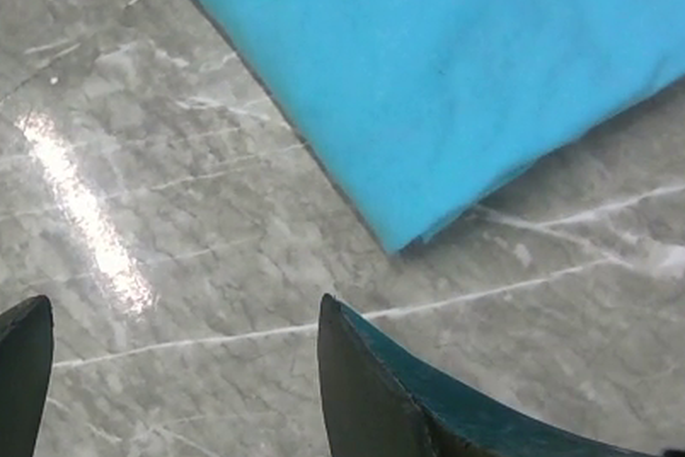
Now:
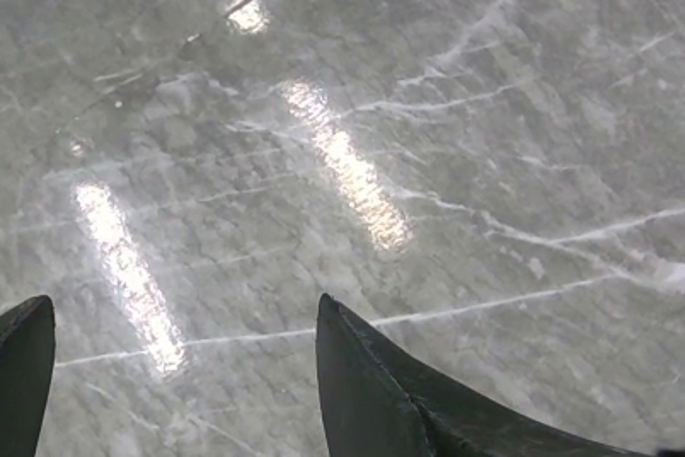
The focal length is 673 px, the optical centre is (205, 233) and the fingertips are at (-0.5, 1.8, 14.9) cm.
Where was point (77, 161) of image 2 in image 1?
[12, 146]
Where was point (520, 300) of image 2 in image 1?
[505, 291]
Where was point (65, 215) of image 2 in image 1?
[3, 209]
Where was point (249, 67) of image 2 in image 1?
[200, 33]
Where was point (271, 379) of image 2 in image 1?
[240, 384]
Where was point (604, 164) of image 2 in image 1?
[594, 138]
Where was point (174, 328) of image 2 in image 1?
[132, 331]
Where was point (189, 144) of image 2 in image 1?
[137, 124]
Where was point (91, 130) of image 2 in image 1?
[25, 110]
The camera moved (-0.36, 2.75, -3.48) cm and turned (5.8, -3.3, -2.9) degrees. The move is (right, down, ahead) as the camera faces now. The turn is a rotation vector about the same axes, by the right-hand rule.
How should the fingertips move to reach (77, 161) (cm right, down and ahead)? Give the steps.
Match in image 1: (12, 146)
Lens distortion: small
Without the rotation = (12, 146) rotated by (-5.8, 3.3, 2.9) degrees = (58, 207)
Shift in y = 207 − 161 = 46 px
Pixels from centre = 207 − 233 = -26 px
Depth = (focal length × move down − pixels from centre × move ahead) ÷ shift = (673 × 2.75 − (-26) × (-3.48)) ÷ 46 = (1850.75 − 90.48) ÷ 46 = 1760.27 ÷ 46 = 38.3 cm
Right of the camera = (x − centre x) × depth ÷ focal length = (77 − 205) × 38.3 ÷ 673 = -7.3 cm
Down from the camera = (y − centre y) × depth ÷ focal length = (161 − 233) × 38.3 ÷ 673 = -4.1 cm
Offset = (right, down, depth) − fingertips = (-7.3, -4.1, 38.3) − (-0.5, 1.8, 14.9) = (-6.8, -5.9, 23.4) cm
Between the fingers? no
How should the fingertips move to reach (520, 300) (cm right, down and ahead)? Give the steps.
Match in image 1: (505, 291)
Lens distortion: small
Without the rotation = (505, 291) rotated by (-5.8, 3.3, 2.9) degrees = (553, 380)
Shift in y = 380 − 300 = 80 px
Pixels from centre = 380 − 233 = 147 px
Depth = (focal length × move down − pixels from centre × move ahead) ÷ shift = (673 × 2.75 − 147 × (-3.48)) ÷ 80 = (1850.75 − (-511.56)) ÷ 80 = 2362.31 ÷ 80 = 29.5 cm
Right of the camera = (x − centre x) × depth ÷ focal length = (520 − 205) × 29.5 ÷ 673 = 13.8 cm
Down from the camera = (y − centre y) × depth ÷ focal length = (300 − 233) × 29.5 ÷ 673 = 2.9 cm
Offset = (right, down, depth) − fingertips = (13.8, 2.9, 29.5) − (-0.5, 1.8, 14.9) = (14.3, 1.1, 14.6) cm
Between the fingers? no
